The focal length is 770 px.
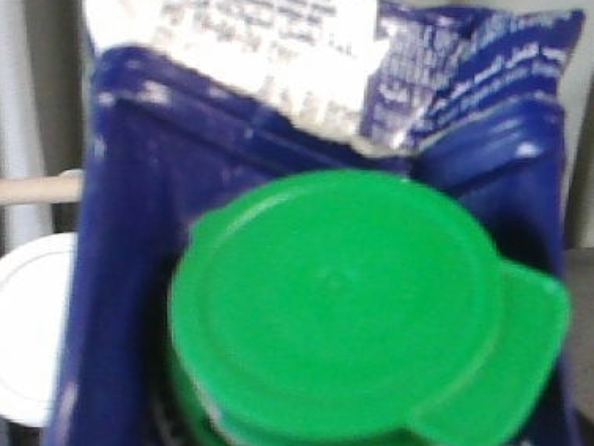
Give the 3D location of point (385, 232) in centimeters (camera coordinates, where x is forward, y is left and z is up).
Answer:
(7.4, -0.9, -0.1)

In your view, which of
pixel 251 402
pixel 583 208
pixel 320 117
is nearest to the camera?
pixel 251 402

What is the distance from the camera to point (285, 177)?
86 millimetres

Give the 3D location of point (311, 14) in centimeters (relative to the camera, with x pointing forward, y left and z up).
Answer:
(9.1, -0.2, 2.5)

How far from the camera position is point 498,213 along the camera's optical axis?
0.08 meters

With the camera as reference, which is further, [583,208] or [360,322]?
[583,208]

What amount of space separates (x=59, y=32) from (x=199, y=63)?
1.678ft

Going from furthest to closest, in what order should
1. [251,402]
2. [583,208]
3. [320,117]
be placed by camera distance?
1. [583,208]
2. [320,117]
3. [251,402]

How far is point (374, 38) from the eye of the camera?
3.58 inches

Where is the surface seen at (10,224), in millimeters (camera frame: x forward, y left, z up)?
(595, 214, -1)

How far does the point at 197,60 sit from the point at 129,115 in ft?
0.04

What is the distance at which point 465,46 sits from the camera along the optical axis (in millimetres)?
90

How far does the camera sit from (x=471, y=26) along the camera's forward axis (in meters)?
0.09

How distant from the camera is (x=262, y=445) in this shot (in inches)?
2.77

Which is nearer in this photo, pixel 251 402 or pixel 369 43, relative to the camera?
pixel 251 402

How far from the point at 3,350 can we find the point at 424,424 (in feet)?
1.05

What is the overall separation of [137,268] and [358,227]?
2.2cm

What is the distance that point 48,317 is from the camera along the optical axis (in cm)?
35.7

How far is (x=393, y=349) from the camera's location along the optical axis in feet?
0.23

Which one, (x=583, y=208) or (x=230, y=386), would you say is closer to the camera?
(x=230, y=386)

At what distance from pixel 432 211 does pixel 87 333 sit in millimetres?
34

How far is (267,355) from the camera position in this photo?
0.07 m
